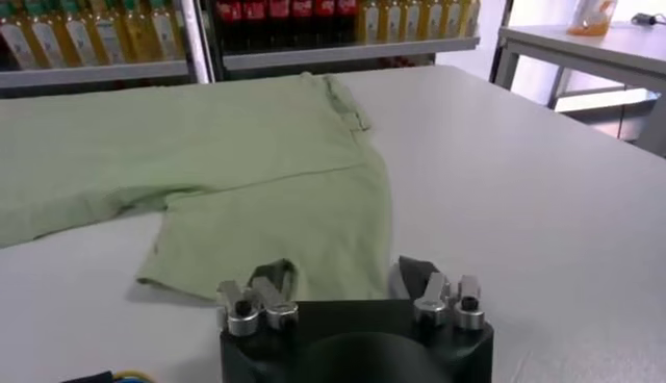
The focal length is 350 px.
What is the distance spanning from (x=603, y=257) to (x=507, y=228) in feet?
0.21

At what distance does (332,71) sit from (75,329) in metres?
1.29

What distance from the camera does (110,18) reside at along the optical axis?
912 millimetres

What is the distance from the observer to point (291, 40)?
1066 mm

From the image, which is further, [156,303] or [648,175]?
[648,175]

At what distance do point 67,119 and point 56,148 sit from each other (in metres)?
0.09

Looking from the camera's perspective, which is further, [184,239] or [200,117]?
[200,117]

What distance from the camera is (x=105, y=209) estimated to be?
290mm

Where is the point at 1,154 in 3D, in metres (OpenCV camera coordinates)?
(-0.368, -0.045, 0.376)

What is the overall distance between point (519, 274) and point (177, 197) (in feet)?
0.91

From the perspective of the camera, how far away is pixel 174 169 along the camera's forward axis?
0.34 meters

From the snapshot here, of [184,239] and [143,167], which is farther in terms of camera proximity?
[143,167]

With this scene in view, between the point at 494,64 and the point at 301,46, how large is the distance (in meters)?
0.66

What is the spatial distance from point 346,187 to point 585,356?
0.665 feet

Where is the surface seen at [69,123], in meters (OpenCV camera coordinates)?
(-0.347, -0.093, 0.442)

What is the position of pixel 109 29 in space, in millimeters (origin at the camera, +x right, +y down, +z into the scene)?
(-612, -446, 919)

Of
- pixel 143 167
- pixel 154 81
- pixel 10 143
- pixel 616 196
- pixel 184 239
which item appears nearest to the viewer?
pixel 184 239

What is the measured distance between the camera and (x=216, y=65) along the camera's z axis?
96.8cm

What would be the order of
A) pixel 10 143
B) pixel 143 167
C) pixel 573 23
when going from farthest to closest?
pixel 573 23 → pixel 10 143 → pixel 143 167

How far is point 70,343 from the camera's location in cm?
19.0

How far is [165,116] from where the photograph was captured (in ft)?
1.51

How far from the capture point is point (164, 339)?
7.52 inches

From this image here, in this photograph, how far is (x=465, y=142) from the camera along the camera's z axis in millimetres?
398
